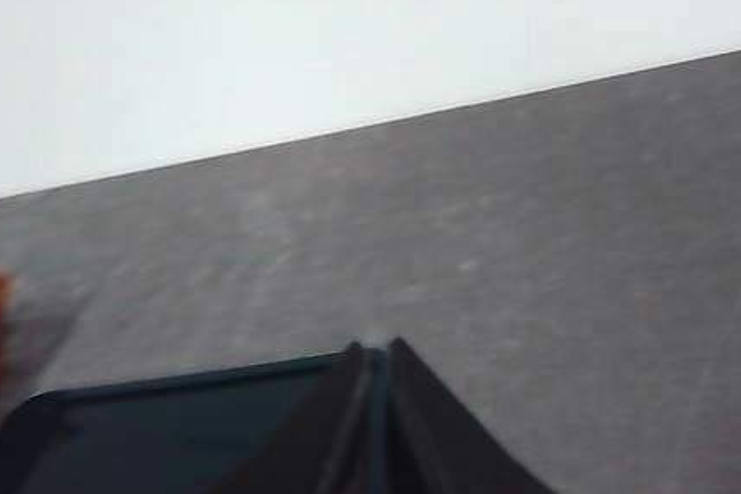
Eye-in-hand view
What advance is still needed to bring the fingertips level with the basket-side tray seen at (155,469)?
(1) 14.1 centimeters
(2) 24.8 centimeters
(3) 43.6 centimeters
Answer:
2
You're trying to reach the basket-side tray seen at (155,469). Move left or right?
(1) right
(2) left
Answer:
2
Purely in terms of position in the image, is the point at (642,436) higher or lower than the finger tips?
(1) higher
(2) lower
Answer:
2
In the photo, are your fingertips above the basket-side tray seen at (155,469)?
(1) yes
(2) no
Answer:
1
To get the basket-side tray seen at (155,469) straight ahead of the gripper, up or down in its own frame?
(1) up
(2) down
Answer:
2
